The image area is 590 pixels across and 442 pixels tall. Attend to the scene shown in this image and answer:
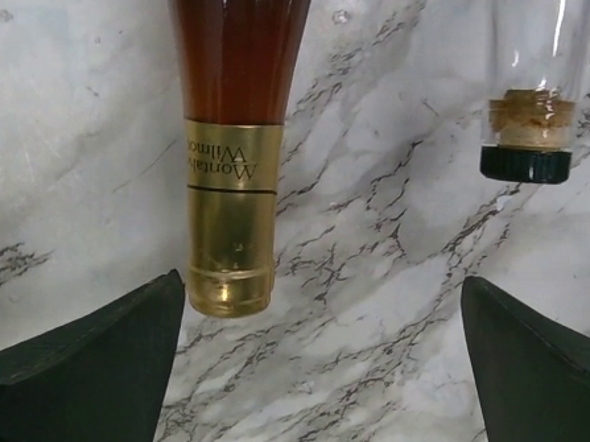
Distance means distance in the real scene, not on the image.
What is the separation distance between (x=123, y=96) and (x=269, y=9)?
72 millimetres

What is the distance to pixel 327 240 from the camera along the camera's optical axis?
0.714 ft

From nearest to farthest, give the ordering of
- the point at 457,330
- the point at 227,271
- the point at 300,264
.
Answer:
1. the point at 227,271
2. the point at 300,264
3. the point at 457,330

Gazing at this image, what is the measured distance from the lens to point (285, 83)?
0.509ft

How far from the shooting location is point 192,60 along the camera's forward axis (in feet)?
0.482

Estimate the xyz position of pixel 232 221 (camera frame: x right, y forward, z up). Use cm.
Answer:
(-1.8, 15.8, 0.0)

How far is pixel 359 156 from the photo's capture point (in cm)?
21.2

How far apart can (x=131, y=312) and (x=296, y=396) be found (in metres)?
0.134

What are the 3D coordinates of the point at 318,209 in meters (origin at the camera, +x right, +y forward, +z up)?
(0.010, 0.214, 0.005)

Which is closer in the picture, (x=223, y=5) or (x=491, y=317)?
(x=491, y=317)

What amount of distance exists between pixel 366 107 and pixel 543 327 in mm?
130

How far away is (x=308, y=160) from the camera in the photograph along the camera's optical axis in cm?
20.8

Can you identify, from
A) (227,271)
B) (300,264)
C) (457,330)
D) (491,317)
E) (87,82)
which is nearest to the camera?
(491,317)

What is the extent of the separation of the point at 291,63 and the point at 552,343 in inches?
4.16

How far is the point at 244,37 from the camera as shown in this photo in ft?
0.469

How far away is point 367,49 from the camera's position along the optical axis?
203 millimetres

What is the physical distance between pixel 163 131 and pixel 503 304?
0.135 meters

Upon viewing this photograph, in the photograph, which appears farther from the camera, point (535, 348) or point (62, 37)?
point (62, 37)

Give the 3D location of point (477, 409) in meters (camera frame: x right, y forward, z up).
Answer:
(0.093, 0.256, -0.097)

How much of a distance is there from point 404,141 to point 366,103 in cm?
2.3

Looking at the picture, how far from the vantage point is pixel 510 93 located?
0.508 ft

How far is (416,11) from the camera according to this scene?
8.02 inches

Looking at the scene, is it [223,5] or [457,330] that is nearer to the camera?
[223,5]
